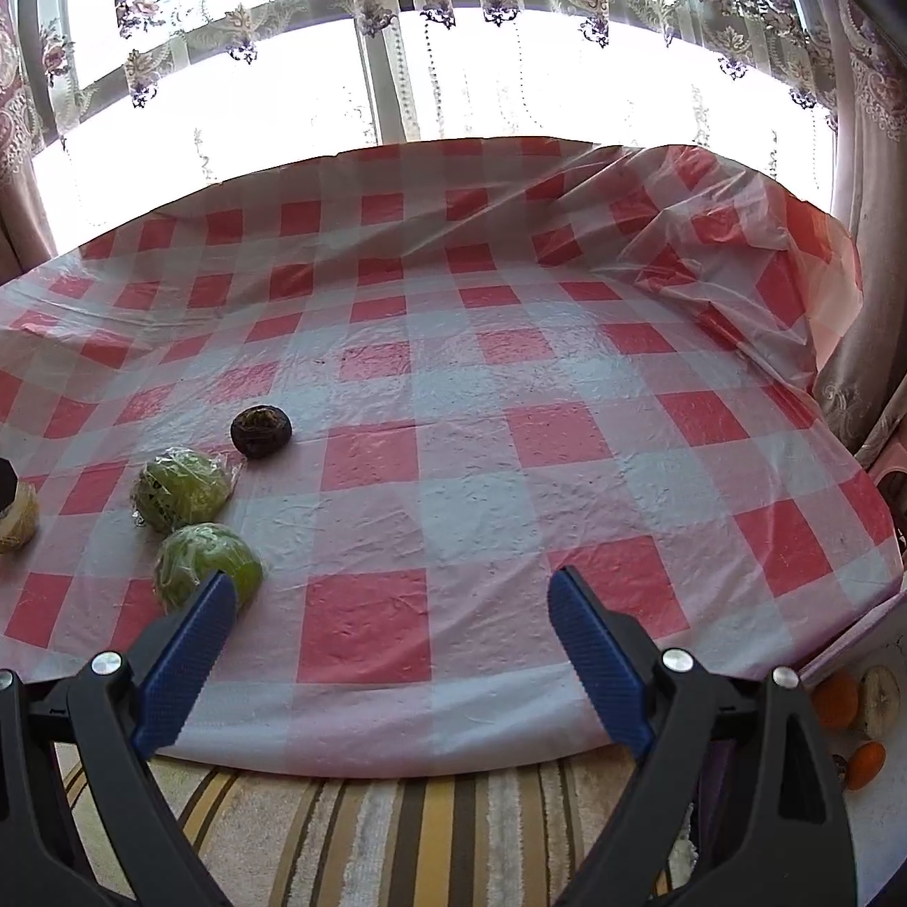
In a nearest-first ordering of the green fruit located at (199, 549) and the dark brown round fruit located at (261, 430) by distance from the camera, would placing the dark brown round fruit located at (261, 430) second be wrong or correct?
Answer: correct
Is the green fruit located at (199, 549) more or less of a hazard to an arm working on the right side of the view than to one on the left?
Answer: less
